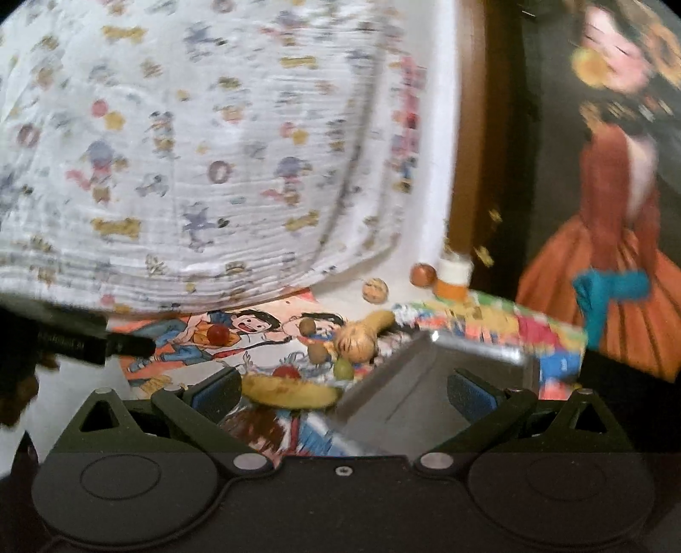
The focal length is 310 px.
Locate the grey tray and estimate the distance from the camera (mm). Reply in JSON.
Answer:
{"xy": [425, 383], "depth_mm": 384}

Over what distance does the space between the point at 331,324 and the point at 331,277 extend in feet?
0.491

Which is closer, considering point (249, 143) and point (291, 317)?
point (249, 143)

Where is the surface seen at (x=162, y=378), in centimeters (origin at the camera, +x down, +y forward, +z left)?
(9.8, 30.7, 20.5)

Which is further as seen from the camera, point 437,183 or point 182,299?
point 437,183

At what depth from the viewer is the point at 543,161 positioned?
73.6 cm

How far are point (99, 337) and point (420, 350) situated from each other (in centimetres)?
41.9

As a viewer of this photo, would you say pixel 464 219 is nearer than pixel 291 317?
No

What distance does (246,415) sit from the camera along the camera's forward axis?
0.284 m

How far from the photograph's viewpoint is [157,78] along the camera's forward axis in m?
0.306

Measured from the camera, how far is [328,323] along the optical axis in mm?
538

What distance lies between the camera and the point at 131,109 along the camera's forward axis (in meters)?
0.301

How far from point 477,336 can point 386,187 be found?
36.4 centimetres

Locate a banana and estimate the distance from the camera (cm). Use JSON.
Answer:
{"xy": [294, 392], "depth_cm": 30.1}

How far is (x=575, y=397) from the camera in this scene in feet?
0.230

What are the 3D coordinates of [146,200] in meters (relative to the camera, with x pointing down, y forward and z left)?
(-0.124, 0.359, 0.269)

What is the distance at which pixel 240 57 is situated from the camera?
36.8 cm

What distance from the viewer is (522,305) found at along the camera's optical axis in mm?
874

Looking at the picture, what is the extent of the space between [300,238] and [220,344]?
0.232 metres
